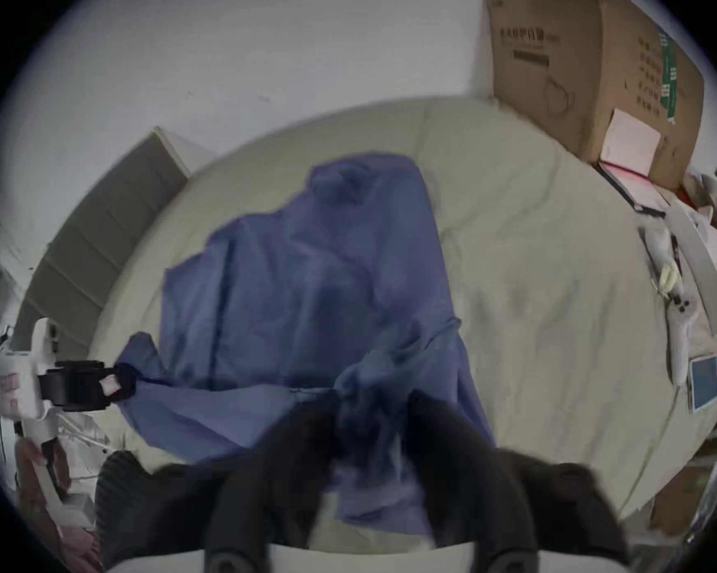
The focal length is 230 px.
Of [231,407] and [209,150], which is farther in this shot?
[209,150]

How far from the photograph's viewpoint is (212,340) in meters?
0.228

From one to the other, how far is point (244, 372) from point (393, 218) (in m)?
0.222

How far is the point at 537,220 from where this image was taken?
23.1cm

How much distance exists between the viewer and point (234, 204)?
41.4 centimetres

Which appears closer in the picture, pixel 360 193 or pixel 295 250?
pixel 295 250

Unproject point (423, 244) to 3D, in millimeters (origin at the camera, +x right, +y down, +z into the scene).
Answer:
(63, -41, 219)

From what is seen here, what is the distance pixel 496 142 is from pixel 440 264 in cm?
35.2

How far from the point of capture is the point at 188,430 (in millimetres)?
149

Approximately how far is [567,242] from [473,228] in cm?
12.8

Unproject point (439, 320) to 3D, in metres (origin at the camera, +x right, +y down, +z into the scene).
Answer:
(0.064, 0.027, 0.174)

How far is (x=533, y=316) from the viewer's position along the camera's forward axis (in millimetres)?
178

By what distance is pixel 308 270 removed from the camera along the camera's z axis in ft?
0.767

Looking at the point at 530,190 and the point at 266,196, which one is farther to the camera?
the point at 266,196

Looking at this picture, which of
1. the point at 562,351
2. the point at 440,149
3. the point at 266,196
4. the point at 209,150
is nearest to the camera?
the point at 562,351

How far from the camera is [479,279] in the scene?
0.691ft

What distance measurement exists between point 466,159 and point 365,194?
194mm

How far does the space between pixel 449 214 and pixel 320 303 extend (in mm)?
186

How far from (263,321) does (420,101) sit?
738 mm

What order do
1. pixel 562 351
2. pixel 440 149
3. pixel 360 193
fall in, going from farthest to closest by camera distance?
pixel 440 149, pixel 360 193, pixel 562 351

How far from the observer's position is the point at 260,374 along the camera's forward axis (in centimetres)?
19.5

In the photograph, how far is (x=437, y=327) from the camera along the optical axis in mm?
171

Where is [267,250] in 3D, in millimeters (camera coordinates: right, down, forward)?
(-116, -47, 281)
